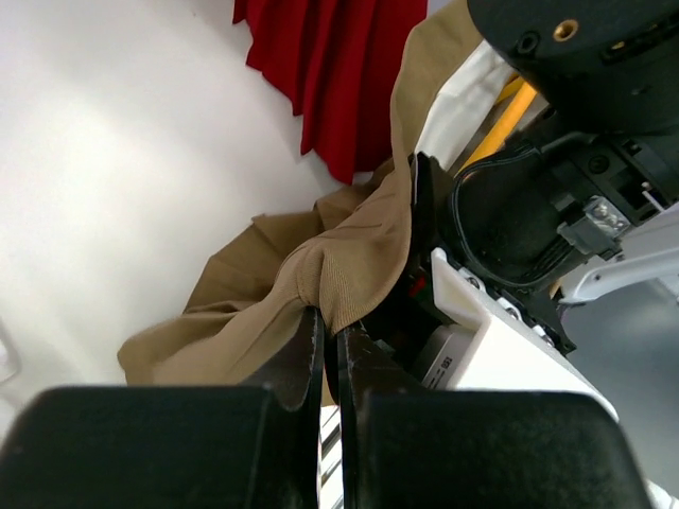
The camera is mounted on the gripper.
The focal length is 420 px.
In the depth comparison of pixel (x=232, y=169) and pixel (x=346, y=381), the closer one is pixel (x=346, y=381).
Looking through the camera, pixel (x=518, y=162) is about 0.149m away.
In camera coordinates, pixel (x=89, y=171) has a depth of 0.484m.
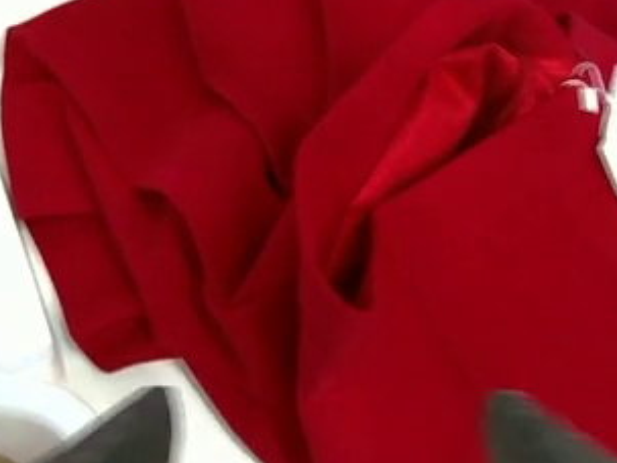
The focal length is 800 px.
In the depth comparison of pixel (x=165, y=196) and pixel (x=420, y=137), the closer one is pixel (x=420, y=137).
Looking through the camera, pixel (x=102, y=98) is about 0.413m away.
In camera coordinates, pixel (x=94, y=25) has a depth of 0.436m.
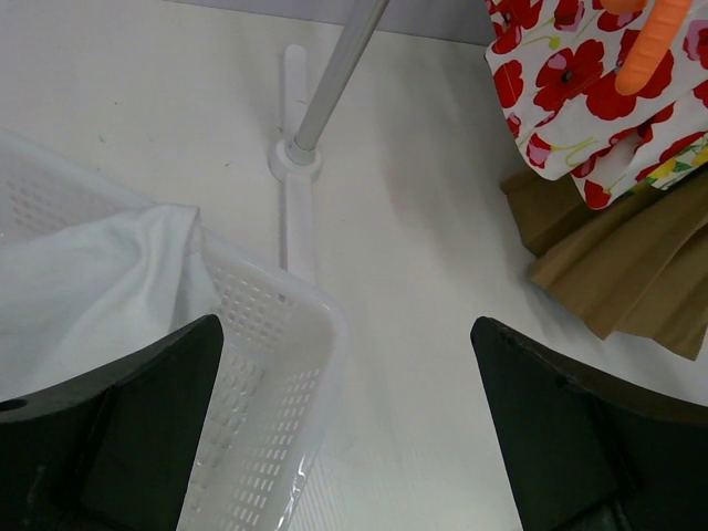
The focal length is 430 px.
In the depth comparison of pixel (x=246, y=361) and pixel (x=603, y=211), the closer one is pixel (x=246, y=361).
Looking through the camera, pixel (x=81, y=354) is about 0.267m away.
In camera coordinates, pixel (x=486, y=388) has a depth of 0.135m.
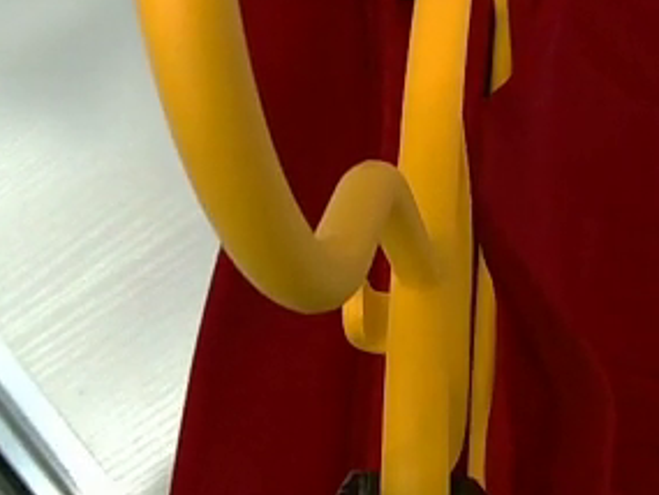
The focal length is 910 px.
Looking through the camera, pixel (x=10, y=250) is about 0.397m away.
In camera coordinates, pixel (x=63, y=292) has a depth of 0.396m.
